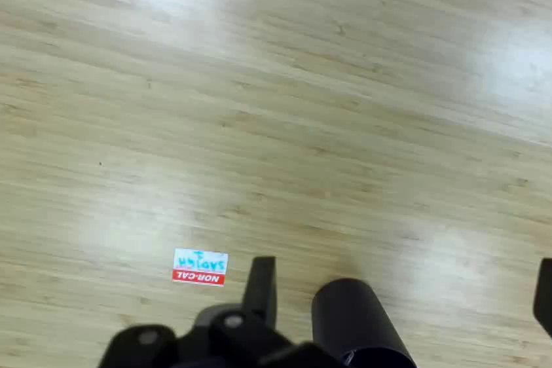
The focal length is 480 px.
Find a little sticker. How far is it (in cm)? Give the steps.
Location: (198, 264)
Opposite edges: (173, 264), (225, 270)
Size in the image = √((225 - 173)² + (270 - 264)²) = 52 px
Actual size ≈ 5.0 cm
Distance from the camera = focal length · actual size / size in the image = 480 · 5.0 / 52 = 46.2 cm
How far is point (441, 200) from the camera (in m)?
0.47
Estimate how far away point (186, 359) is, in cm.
11.0
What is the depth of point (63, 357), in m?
0.50
